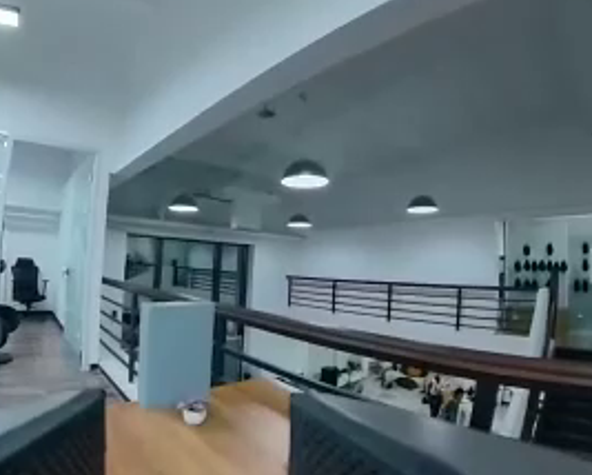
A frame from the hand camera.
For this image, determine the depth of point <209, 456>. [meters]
It's 0.69 meters away.
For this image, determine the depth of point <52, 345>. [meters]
It's 3.46 meters away.
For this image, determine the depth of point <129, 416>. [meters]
It's 0.80 meters away.
